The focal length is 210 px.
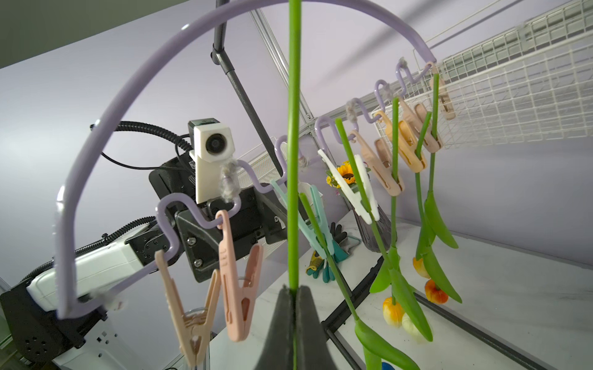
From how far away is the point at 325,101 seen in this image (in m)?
0.715

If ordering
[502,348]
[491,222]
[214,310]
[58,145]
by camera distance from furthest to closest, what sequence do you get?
[58,145]
[491,222]
[502,348]
[214,310]

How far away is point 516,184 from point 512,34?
0.852 feet

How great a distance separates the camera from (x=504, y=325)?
13.83 inches

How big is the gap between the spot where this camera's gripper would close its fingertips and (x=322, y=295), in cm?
58.3

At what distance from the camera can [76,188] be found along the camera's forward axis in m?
0.102

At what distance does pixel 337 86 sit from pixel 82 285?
686 mm

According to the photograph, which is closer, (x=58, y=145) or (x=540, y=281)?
(x=540, y=281)

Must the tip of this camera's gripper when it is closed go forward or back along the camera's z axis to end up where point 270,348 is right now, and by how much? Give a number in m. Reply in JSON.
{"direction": "back", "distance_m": 0.033}

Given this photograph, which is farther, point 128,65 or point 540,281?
point 128,65

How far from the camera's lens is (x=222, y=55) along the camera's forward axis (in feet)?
1.192

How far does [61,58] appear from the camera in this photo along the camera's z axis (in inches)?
22.52

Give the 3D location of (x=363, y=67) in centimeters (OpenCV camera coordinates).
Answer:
(17.7, -26.6, 52.3)

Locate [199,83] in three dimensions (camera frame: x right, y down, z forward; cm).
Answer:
(-31.8, -30.6, 70.3)

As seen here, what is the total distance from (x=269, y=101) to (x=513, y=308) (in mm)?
810

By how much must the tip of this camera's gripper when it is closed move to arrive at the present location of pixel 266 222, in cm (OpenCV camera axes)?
(-3.0, -0.7, 13.4)

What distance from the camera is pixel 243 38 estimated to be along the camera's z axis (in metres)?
0.750

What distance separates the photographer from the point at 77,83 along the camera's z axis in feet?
1.927

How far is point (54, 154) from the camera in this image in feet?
1.887

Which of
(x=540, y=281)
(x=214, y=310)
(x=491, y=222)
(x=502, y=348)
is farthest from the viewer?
(x=491, y=222)

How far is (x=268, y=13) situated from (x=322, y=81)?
0.303 metres

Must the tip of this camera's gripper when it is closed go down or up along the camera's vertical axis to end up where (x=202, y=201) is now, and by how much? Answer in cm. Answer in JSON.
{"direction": "up", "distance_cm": 2.9}

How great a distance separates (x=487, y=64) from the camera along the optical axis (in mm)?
318

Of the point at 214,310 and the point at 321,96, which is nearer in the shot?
the point at 214,310

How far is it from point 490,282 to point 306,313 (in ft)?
1.757

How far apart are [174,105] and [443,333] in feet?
2.889

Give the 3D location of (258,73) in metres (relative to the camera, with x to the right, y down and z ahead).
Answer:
(-0.131, -0.372, 0.776)
